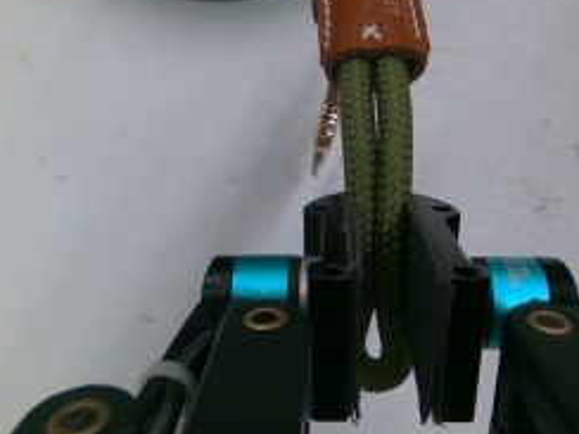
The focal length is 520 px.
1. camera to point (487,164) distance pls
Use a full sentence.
From the viewpoint of this photo, point (487,164) is 220 millimeters away.
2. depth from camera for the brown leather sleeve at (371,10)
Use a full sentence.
Relative to the camera, the brown leather sleeve at (371,10) sits at a depth of 98 millimeters.
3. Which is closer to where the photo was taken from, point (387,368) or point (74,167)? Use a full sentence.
Of point (387,368) and point (74,167), the lower depth value goes to point (387,368).
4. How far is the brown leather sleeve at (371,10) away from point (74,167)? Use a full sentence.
The distance from the brown leather sleeve at (371,10) to point (74,167) is 164 millimeters.
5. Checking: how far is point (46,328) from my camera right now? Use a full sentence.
Relative to the camera, point (46,328) sits at a depth of 206 millimeters.
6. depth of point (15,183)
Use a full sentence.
The camera depth at point (15,183) is 221 millimeters.
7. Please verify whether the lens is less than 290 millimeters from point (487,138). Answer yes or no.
Yes
